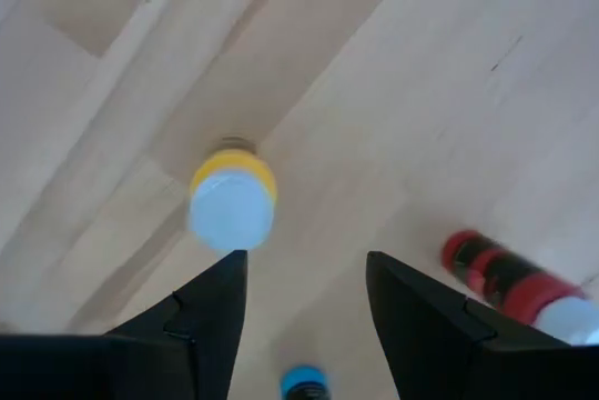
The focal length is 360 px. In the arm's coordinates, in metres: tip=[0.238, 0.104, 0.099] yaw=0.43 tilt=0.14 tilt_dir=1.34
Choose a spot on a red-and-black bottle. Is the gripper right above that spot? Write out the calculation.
Red-and-black bottle: at (509, 279)
Going straight down, the gripper lands at: (273, 192)
Offset right in the picture ≈ 0.116 m
Offset up in the picture ≈ -0.037 m
Picture right, in the arm's axes = (cos(yaw), sin(yaw)) = (cos(0.43), sin(0.43)) = (0.909, 0.417)
Picture up, in the arm's axes = (-sin(yaw), cos(yaw)) = (-0.417, 0.909)
Move = offset right × picture right + offset up × picture up = 0.116 × (0.909, 0.417) + (-0.037) × (-0.417, 0.909) = (0.121, 0.015) m
Target = tip + move = (0.238, 0.104) + (0.121, 0.015) = (0.359, 0.119) m
Length of the move = √(0.121² + 0.015²) = 0.122 m
Lined up (within 0.02 m)? 0.122 ≥ 0.02, so no
